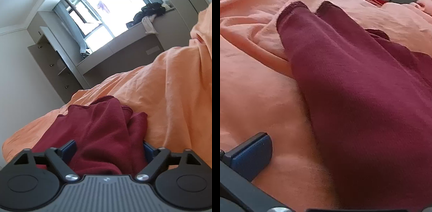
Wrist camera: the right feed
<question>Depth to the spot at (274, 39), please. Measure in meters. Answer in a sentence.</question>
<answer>The spot at (274, 39) sits about 0.272 meters away.</answer>
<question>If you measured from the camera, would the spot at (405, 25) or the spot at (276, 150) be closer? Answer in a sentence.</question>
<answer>That would be the spot at (276, 150).</answer>
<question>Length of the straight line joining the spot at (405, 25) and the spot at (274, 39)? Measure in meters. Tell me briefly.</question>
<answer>Looks like 0.272 meters.</answer>
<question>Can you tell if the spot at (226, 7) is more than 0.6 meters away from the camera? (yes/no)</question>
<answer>No</answer>
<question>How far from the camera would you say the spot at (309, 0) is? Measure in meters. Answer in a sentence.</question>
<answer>It's roughly 0.483 meters from the lens.</answer>
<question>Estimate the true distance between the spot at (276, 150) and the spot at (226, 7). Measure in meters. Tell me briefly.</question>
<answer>approx 0.277 meters</answer>
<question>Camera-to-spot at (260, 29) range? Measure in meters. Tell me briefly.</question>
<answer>About 0.288 meters.</answer>
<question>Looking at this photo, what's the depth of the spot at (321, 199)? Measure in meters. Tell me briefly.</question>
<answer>Roughly 0.141 meters from the viewpoint.</answer>
